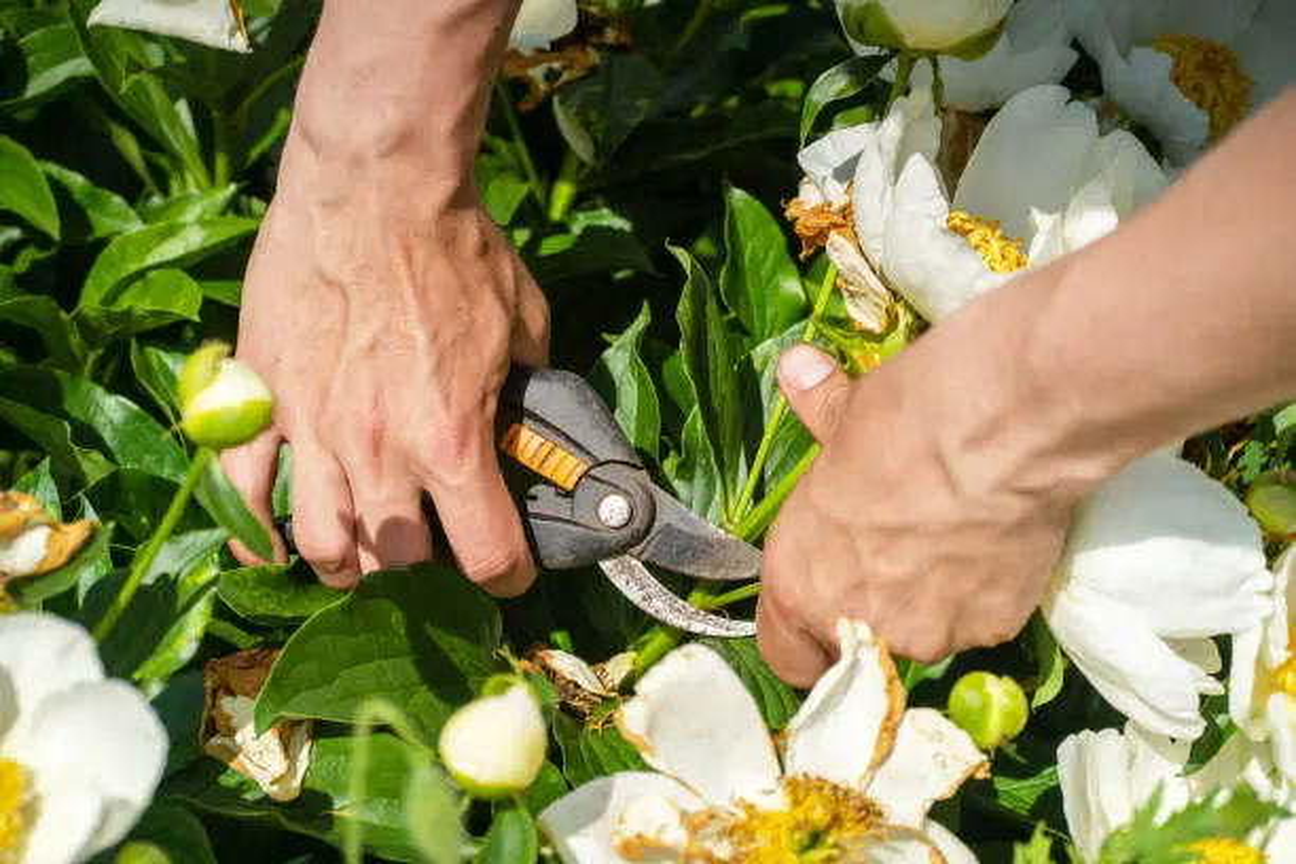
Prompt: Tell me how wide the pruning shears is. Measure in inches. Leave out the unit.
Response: 1.9

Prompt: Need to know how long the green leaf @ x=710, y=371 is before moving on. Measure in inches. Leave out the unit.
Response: 3.8

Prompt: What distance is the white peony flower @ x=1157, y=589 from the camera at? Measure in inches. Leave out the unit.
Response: 30.4

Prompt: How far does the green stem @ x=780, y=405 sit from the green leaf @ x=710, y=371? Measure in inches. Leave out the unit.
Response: 1.1

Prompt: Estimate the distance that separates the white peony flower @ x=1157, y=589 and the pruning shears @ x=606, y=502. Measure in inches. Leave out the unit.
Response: 7.5

